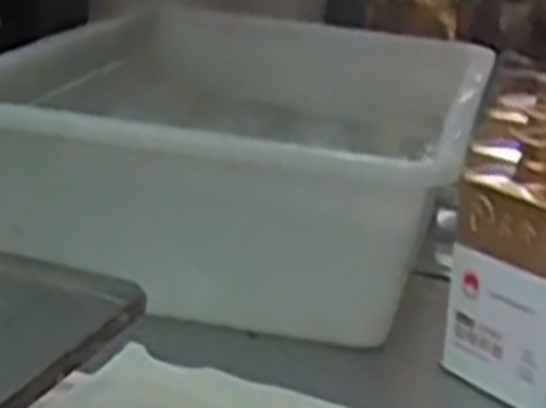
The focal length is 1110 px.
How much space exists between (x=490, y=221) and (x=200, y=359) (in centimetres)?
21.1

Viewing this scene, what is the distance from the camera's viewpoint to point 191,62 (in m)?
1.287

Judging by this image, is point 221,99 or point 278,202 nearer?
point 278,202

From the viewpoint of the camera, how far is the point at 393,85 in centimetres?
118.2

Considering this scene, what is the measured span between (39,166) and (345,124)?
0.594 meters

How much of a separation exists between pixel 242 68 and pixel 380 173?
0.590m

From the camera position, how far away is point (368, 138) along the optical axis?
1244 mm

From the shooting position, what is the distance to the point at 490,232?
2.267ft

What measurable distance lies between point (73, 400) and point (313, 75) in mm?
652

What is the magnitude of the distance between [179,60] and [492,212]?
0.670 meters

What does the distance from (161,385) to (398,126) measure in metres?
0.577

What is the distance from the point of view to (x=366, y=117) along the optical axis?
122.6 centimetres

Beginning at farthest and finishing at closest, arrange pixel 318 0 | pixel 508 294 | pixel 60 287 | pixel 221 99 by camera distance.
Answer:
pixel 318 0
pixel 221 99
pixel 508 294
pixel 60 287

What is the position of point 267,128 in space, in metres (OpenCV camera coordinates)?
(-0.006, -0.088, 1.301)

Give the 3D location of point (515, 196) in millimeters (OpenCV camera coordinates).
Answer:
(149, -5, 675)

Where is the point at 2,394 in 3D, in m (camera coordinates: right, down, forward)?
(-0.102, 0.072, 0.423)

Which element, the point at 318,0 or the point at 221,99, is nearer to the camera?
the point at 221,99

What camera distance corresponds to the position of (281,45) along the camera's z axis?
1.256m

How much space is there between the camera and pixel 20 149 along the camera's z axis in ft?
2.338

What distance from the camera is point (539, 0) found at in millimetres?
2169

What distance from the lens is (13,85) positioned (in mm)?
797

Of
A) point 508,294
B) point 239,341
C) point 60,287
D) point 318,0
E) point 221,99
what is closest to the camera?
point 60,287

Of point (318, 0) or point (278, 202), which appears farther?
point (318, 0)
